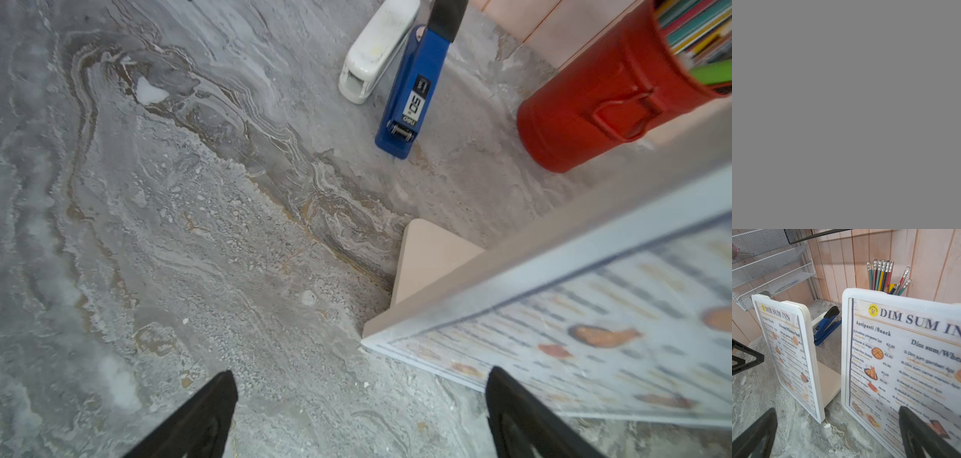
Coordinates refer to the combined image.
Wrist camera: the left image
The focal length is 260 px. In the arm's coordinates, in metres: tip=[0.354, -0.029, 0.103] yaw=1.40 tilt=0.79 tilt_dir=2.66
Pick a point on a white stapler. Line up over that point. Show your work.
White stapler: at (376, 51)
Spot straight below the gripper: (321, 348)
Gap right in the image ≈ 0.028 m
Gap up in the image ≈ 0.207 m
Image right, in the arm's axes = (cos(yaw), sin(yaw)) = (cos(1.40), sin(1.40)) = (0.170, 0.985)
Image up, in the arm's axes = (-sin(yaw), cos(yaw)) = (-0.985, 0.170)
Move = gap right × image right + gap up × image up = 0.028 × (0.170, 0.985) + 0.207 × (-0.985, 0.170) = (-0.199, 0.063) m
Target = tip + move = (0.354, -0.029) + (-0.199, 0.063) = (0.155, 0.034) m
Length of the move = √((-0.199)² + 0.063²) = 0.209 m
Already lined up (within 0.02 m)? 0.209 ≥ 0.02, so no
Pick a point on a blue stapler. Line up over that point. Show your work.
Blue stapler: at (413, 95)
Spot straight below the gripper: (321, 348)
Gap right in the image ≈ 0.058 m
Gap up in the image ≈ 0.175 m
Image right, in the arm's axes = (cos(yaw), sin(yaw)) = (cos(1.40), sin(1.40)) = (0.170, 0.985)
Image up, in the arm's axes = (-sin(yaw), cos(yaw)) = (-0.985, 0.170)
Move = gap right × image right + gap up × image up = 0.058 × (0.170, 0.985) + 0.175 × (-0.985, 0.170) = (-0.163, 0.087) m
Target = tip + move = (0.354, -0.029) + (-0.163, 0.087) = (0.191, 0.058) m
Length of the move = √((-0.163)² + 0.087²) = 0.185 m
Already lined up (within 0.02 m)? 0.185 ≥ 0.02, so no
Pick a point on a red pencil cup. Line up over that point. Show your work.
Red pencil cup: at (602, 103)
Spot straight below the gripper: (321, 348)
Gap right in the image ≈ 0.211 m
Gap up in the image ≈ 0.175 m
Image right, in the arm's axes = (cos(yaw), sin(yaw)) = (cos(1.40), sin(1.40)) = (0.170, 0.985)
Image up, in the arm's axes = (-sin(yaw), cos(yaw)) = (-0.985, 0.170)
Move = gap right × image right + gap up × image up = 0.211 × (0.170, 0.985) + 0.175 × (-0.985, 0.170) = (-0.137, 0.238) m
Target = tip + move = (0.354, -0.029) + (-0.137, 0.238) = (0.217, 0.209) m
Length of the move = √((-0.137)² + 0.238²) = 0.275 m
Already lined up (within 0.02 m)? 0.275 ≥ 0.02, so no
